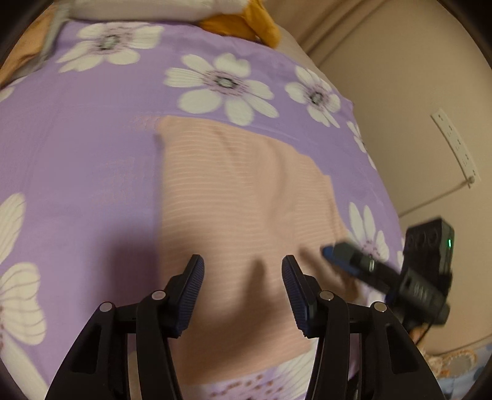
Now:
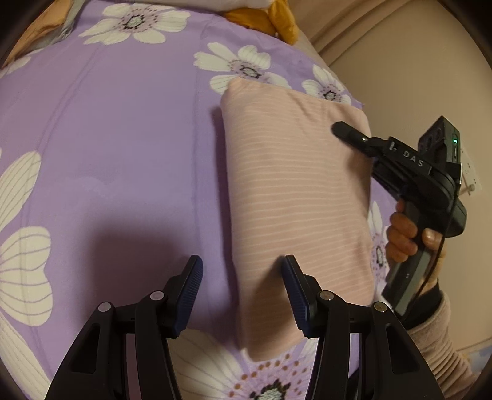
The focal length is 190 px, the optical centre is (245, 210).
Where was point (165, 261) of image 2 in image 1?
[132, 293]
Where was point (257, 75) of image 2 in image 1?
[234, 85]
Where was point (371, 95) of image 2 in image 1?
[362, 91]
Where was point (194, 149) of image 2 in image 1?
[157, 180]
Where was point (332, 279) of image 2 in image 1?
hidden
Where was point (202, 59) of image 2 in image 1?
[173, 76]
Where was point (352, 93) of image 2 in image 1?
[341, 92]
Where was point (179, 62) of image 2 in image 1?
[149, 82]
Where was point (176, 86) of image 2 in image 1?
[143, 111]
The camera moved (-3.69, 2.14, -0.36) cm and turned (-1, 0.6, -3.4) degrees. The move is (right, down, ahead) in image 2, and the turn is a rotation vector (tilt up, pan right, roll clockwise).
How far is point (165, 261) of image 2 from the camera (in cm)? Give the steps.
In image 1: (132, 293)
Lens distortion: too large to triangulate
Depth by eye ≈ 12.3 cm
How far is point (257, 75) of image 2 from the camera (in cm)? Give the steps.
In image 1: (234, 85)
Lens distortion: too large to triangulate
Depth by eye ≈ 32.1 cm
